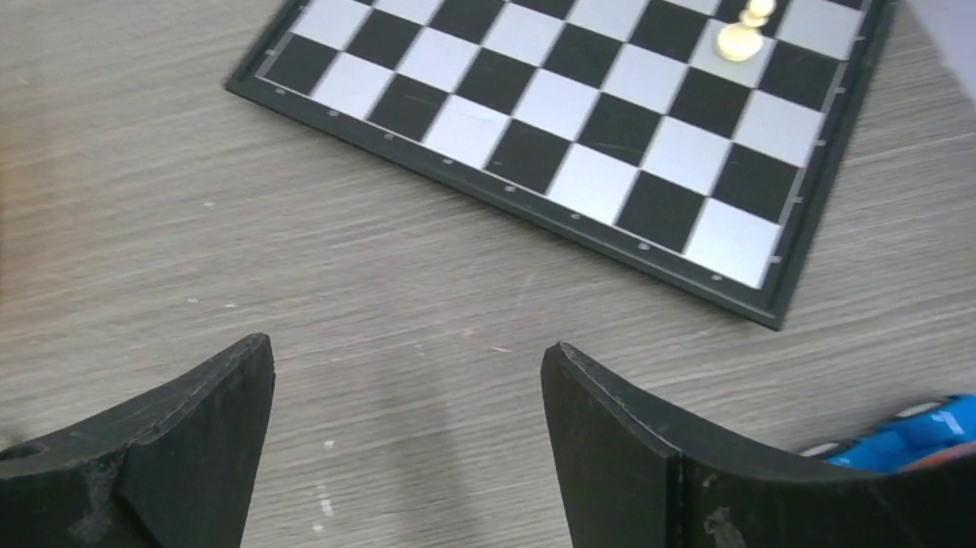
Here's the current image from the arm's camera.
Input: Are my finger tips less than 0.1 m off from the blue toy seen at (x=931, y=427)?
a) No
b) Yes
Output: a) No
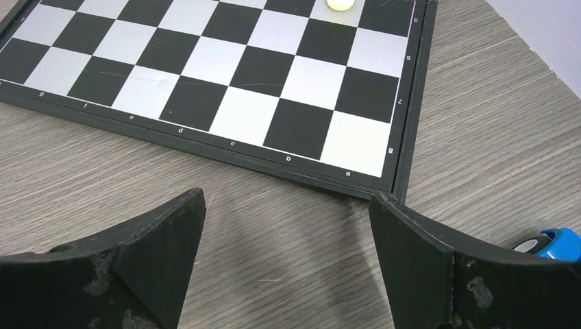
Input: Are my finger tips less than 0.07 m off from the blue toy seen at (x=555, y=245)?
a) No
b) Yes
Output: a) No
